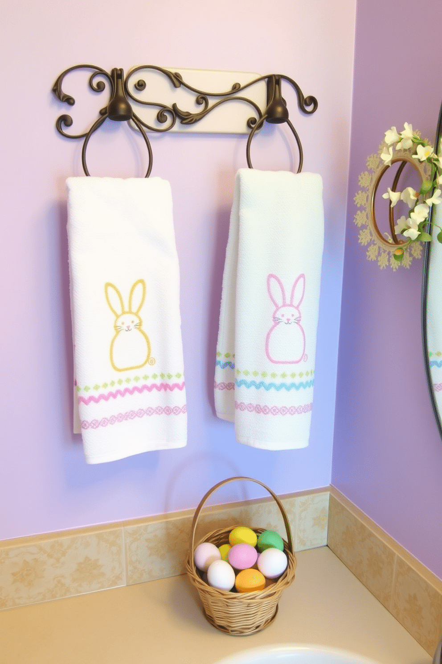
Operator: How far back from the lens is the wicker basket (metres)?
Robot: 1.074
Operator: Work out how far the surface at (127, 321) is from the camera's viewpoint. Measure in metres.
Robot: 1.071
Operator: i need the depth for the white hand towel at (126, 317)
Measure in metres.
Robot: 1.070
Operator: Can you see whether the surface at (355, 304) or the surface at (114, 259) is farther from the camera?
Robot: surface at (355, 304)
